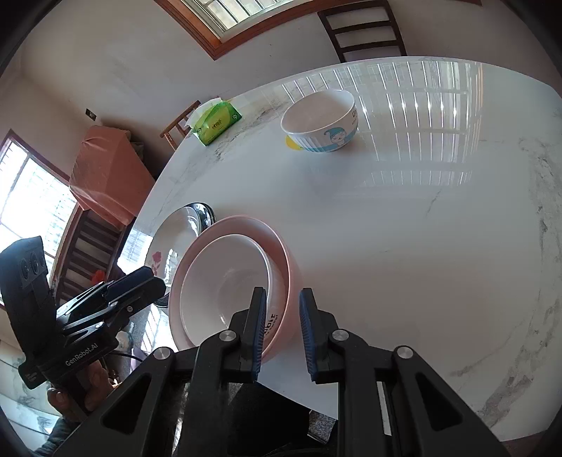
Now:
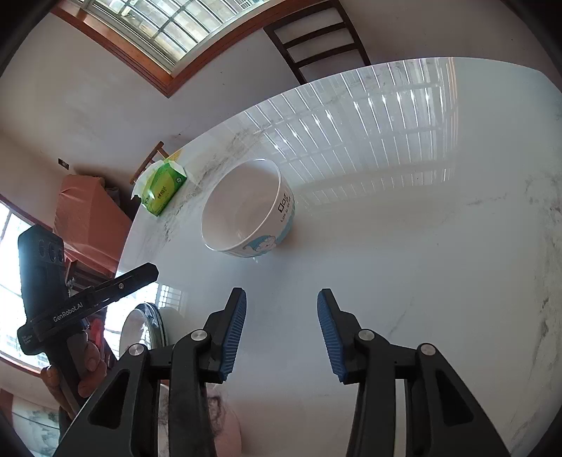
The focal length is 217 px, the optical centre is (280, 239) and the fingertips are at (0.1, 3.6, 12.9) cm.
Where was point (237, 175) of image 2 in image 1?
[312, 99]
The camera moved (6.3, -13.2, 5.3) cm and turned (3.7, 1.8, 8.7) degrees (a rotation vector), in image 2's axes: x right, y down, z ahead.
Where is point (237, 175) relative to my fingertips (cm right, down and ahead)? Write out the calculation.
In image 1: (312, 99)
Lens distortion: too large to triangulate
Estimated depth ≈ 26.0 cm
Right of the camera ≈ -5.3 cm
Down from the camera ≈ -7.9 cm
From the fingertips = (right, down, depth) - fingertips = (-5.3, -7.9, 26.0) - (0.1, 3.6, 12.9) = (-5.4, -11.5, 13.1) cm
Between the fingers? no
